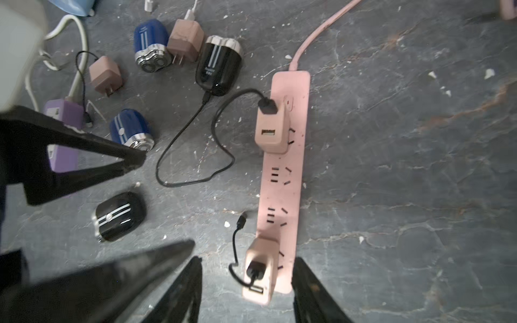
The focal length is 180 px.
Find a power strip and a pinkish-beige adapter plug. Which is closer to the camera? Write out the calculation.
Power strip: at (280, 184), depth ≈ 20.2 cm
Pinkish-beige adapter plug: at (105, 72), depth ≈ 29.4 cm
Compare the depths: 20.2 < 29.4
Answer: power strip
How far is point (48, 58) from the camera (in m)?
0.38
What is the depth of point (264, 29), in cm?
26.2
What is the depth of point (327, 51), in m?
0.24
